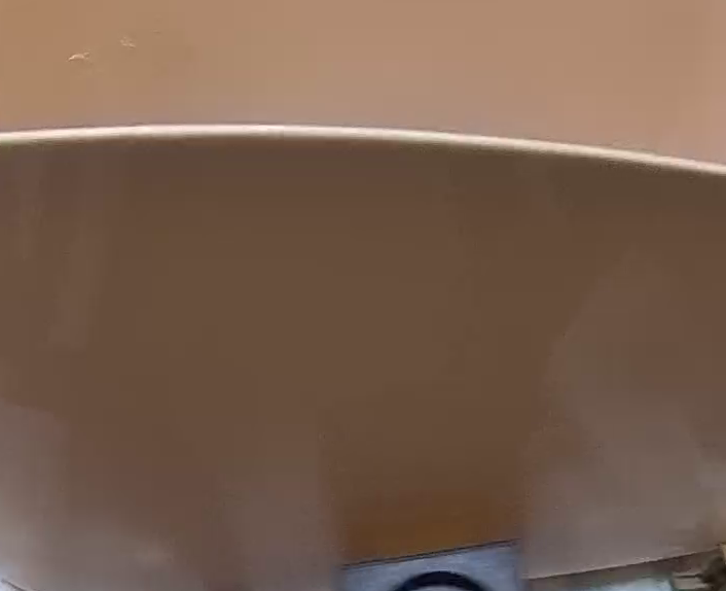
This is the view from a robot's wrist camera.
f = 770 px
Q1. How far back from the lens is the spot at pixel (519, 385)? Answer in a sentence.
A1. The spot at pixel (519, 385) is at a depth of 4 in.

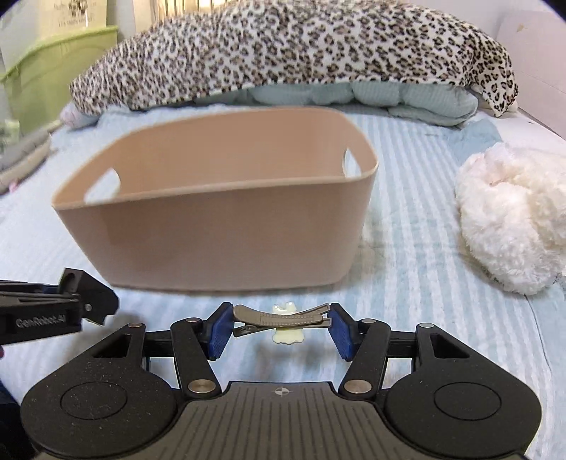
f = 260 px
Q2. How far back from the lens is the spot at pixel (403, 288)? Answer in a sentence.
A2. The spot at pixel (403, 288) is at a depth of 9 in.

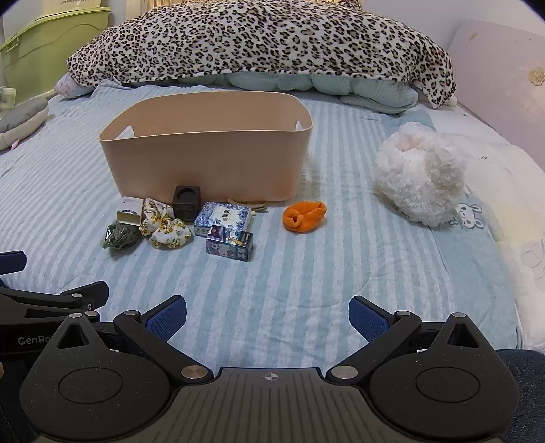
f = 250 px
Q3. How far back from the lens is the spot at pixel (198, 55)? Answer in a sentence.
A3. The spot at pixel (198, 55) is at a depth of 27 in.

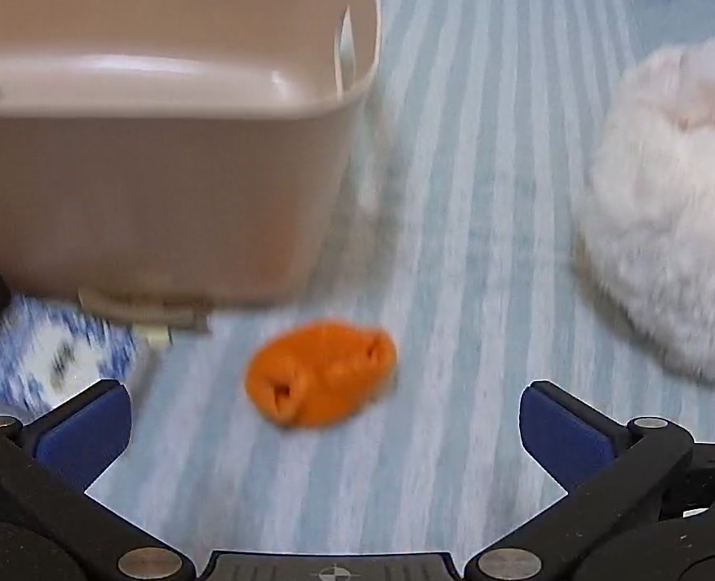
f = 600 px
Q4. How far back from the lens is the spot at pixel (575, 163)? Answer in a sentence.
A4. The spot at pixel (575, 163) is at a depth of 14 in.

